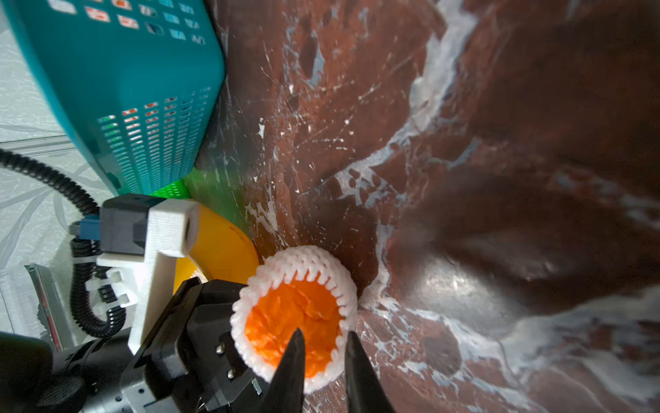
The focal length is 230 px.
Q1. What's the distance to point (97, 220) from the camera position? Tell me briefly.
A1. Maybe 0.145 meters.

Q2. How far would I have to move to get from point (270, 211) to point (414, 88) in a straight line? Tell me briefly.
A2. It's about 0.158 meters.

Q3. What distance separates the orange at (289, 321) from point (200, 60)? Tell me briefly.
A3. Approximately 0.175 meters.

